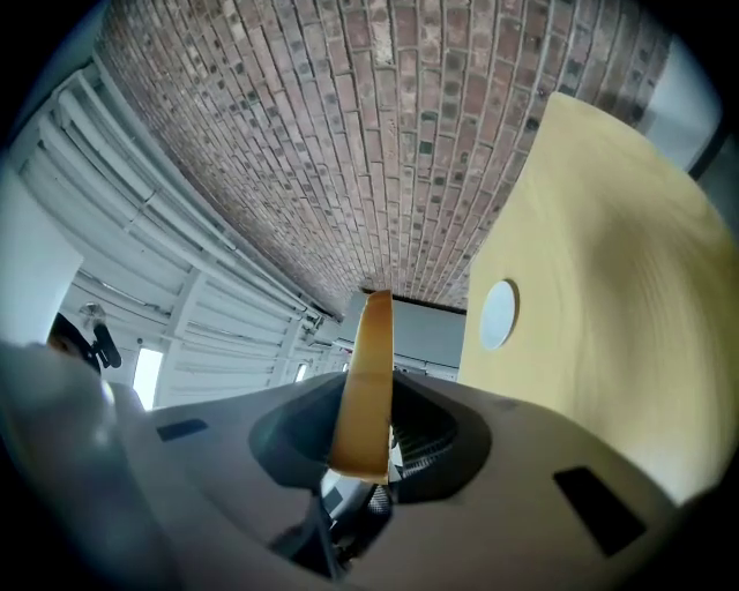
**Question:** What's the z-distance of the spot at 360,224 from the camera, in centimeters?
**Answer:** 94.7 centimeters

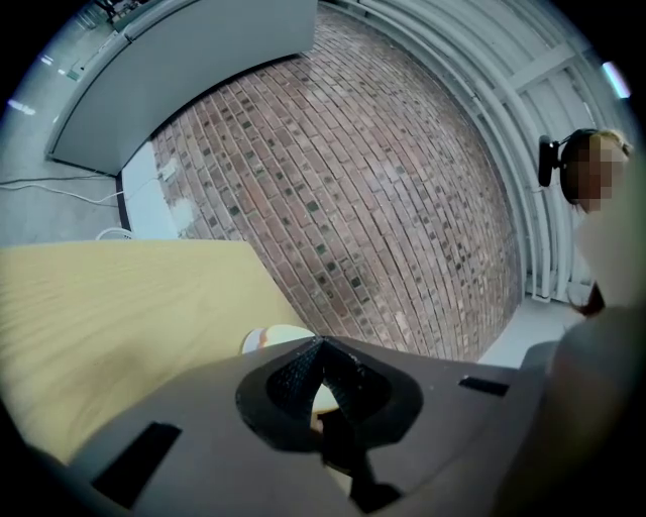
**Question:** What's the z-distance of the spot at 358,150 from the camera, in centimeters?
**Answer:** 64.5 centimeters

